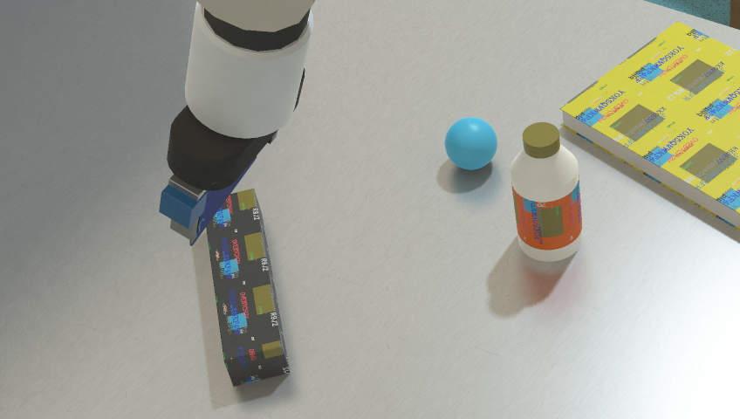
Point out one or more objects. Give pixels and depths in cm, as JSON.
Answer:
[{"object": "bottle", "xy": [546, 195], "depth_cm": 114.1}]

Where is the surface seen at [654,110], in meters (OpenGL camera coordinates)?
(0.263, 0.092, -1.279)

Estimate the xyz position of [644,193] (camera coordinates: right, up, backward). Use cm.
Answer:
(24.6, 1.4, -123.7)

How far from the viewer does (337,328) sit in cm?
118.3

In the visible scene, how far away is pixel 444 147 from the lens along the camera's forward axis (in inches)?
51.99

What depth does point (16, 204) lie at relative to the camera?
1361mm

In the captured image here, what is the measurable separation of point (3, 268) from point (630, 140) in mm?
595

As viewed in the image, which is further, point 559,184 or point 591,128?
point 591,128

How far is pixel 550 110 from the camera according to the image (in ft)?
4.377

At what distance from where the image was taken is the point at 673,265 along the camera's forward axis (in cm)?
117.3

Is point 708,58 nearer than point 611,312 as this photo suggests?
No

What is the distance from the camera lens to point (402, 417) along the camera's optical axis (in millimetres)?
1106

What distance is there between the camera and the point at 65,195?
4.460 ft

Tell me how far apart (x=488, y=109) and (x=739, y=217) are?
28.2cm

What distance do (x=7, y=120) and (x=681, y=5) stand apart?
1762mm

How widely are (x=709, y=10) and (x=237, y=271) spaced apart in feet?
6.161

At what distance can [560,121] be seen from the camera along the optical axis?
1.321 m

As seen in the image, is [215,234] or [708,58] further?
[708,58]
